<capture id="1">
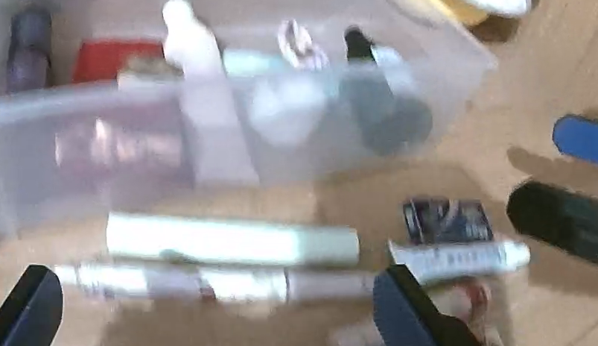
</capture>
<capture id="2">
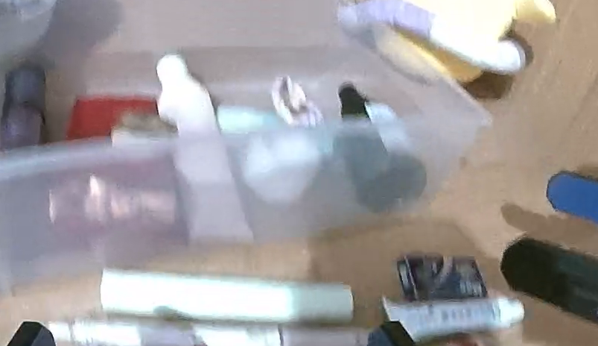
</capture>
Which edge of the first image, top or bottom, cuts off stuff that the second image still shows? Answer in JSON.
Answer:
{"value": "top"}
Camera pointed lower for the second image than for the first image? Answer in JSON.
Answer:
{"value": "no"}
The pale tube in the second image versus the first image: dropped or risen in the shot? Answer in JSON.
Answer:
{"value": "dropped"}
